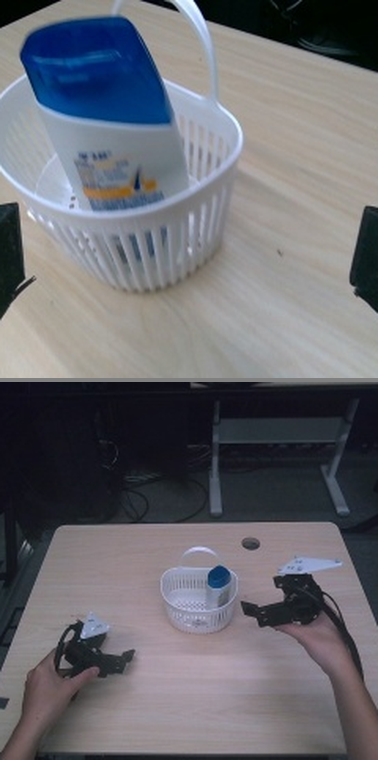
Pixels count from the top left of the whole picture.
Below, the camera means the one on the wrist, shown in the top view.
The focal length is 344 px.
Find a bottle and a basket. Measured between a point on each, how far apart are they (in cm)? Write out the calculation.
Bottle: at (109, 128), depth: about 13.3 cm
Basket: at (134, 236), depth: about 17.7 cm
Difference across the image: about 4.9 cm
Depth difference = 17.7 - 13.3 = 4.4 cm
Straight-line distance = sqrt(difference across the image^2 + depth difference^2) = sqrt(4.9^2 + 4.4^2) = 6.6 cm
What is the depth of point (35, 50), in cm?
11.9
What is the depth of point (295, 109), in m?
0.341
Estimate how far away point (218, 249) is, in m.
0.250
